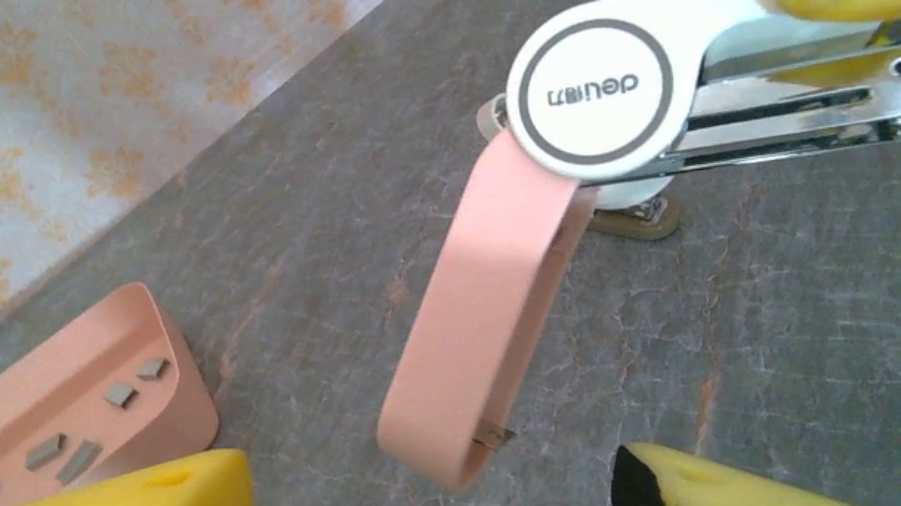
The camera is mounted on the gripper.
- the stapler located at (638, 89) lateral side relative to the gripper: right
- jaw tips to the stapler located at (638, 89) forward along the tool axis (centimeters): 1.3
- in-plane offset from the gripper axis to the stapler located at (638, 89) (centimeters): right: 2.8, up: 5.8
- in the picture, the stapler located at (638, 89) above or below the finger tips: above
